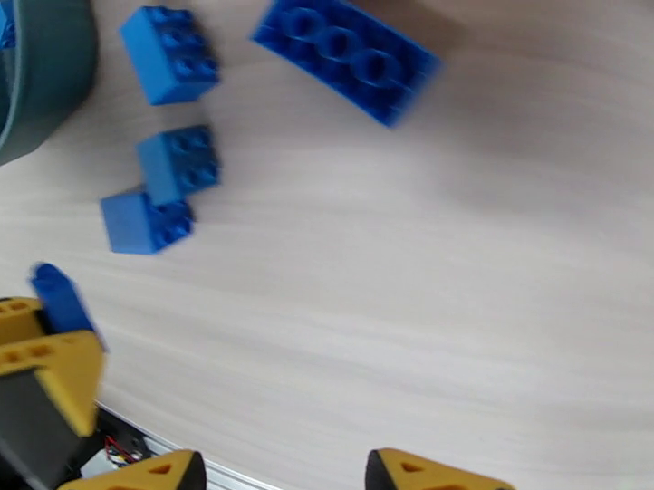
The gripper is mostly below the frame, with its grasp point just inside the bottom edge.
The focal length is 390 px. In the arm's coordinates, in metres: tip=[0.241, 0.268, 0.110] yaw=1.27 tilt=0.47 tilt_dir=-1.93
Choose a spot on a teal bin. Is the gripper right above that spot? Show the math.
Teal bin: at (21, 81)
Going straight down, the gripper lands at: (394, 302)
Gap right in the picture ≈ -0.169 m
Gap up in the picture ≈ 0.117 m
Picture right, in the arm's axes = (cos(yaw), sin(yaw)) = (cos(1.27), sin(1.27)) = (0.296, 0.955)
Picture up, in the arm's axes = (-sin(yaw), cos(yaw)) = (-0.955, 0.296)
Move = gap right · picture right + gap up · picture up = -0.169 · (0.296, 0.955) + 0.117 · (-0.955, 0.296) = (-0.162, -0.127) m
Goal = tip + move = (0.241, 0.268) + (-0.162, -0.127) = (0.079, 0.141) m
Length of the move = √((-0.162)² + (-0.127)²) = 0.206 m
Lined up (within 0.02 m)? 0.206 ≥ 0.02, so no
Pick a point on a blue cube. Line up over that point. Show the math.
Blue cube: at (177, 70)
Going straight down, the gripper lands at: (394, 302)
Gap right in the picture ≈ -0.088 m
Gap up in the picture ≈ 0.102 m
Picture right, in the arm's axes = (cos(yaw), sin(yaw)) = (cos(1.27), sin(1.27)) = (0.296, 0.955)
Picture up, in the arm's axes = (-sin(yaw), cos(yaw)) = (-0.955, 0.296)
Move = gap right · picture right + gap up · picture up = -0.088 · (0.296, 0.955) + 0.102 · (-0.955, 0.296) = (-0.123, -0.054) m
Goal = tip + move = (0.241, 0.268) + (-0.123, -0.054) = (0.118, 0.214) m
Length of the move = √((-0.123)² + (-0.054)²) = 0.134 m
Already lined up (within 0.02 m)? 0.134 ≥ 0.02, so no
